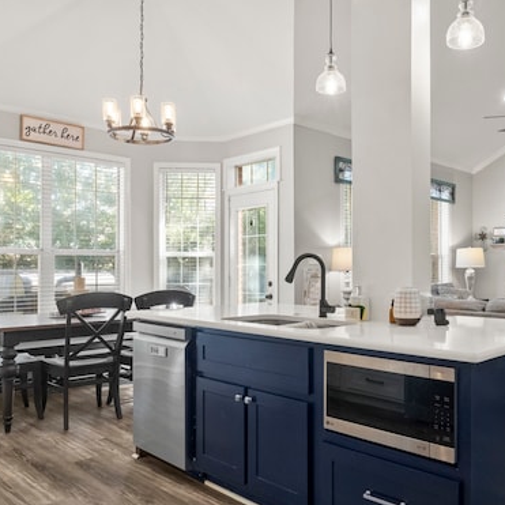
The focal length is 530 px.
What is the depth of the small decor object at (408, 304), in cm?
241.2
